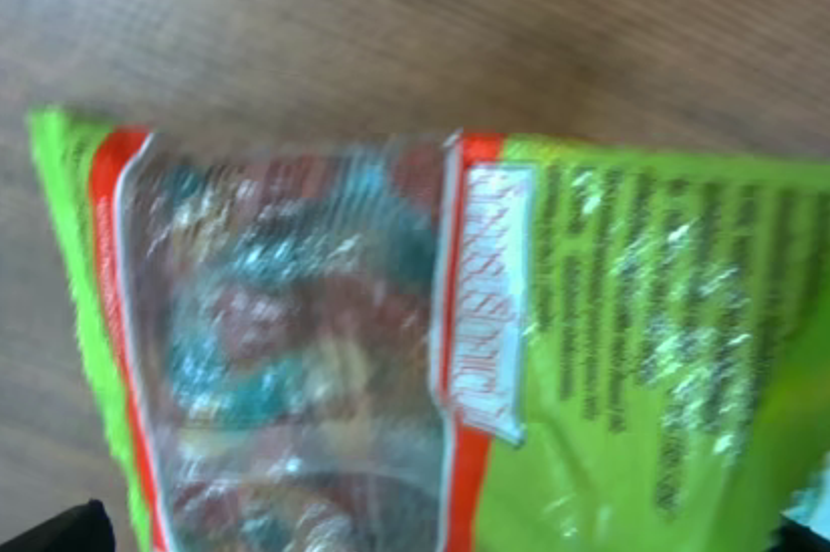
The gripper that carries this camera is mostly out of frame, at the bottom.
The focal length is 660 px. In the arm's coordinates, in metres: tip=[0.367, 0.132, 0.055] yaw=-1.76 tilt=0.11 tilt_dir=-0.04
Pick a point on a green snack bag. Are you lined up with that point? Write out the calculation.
Green snack bag: pixel (657, 295)
Spot straight below the gripper: (430, 360)
Gap right in the picture ≈ 0.034 m
Gap up in the picture ≈ 0.033 m
Picture right, in the arm's axes = (cos(yaw), sin(yaw)) = (cos(-1.76), sin(-1.76)) = (-0.188, -0.982)
Picture up, in the arm's axes = (-sin(yaw), cos(yaw)) = (0.982, -0.188)
Move = gap right × picture right + gap up × picture up = 0.034 × (-0.188, -0.982) + 0.033 × (0.982, -0.188) = (0.026, -0.040) m
Target = tip + move = (0.367, 0.132) + (0.026, -0.040) = (0.393, 0.092) m
Distance to move = √(0.026² + (-0.040)²) = 0.048 m
Lined up (within 0.02 m)? 0.048 ≥ 0.02, so no
